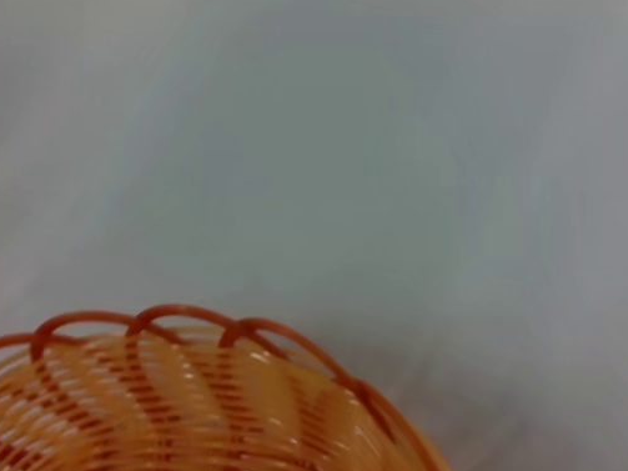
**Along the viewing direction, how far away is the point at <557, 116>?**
25.0cm

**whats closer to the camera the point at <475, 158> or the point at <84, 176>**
The point at <475, 158>

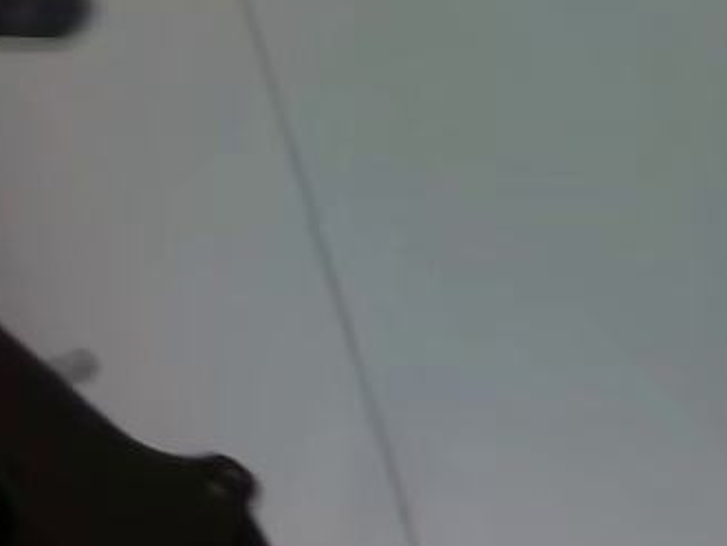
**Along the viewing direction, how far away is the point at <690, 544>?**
61.6cm

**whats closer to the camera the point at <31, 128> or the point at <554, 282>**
The point at <554, 282>

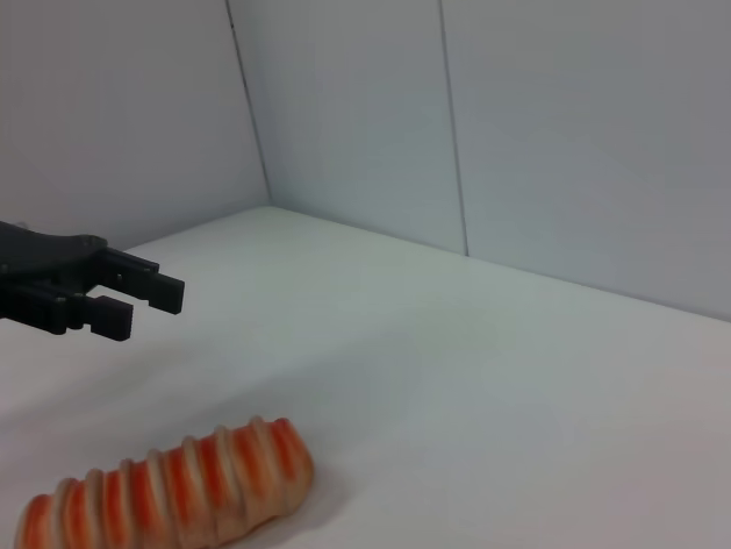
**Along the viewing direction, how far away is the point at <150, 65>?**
88.1cm

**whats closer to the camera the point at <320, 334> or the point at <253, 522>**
The point at <253, 522>

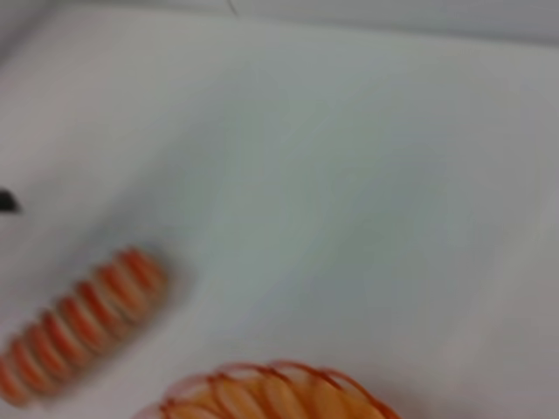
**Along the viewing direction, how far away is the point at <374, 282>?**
34.6cm

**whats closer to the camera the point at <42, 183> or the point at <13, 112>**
The point at <42, 183>

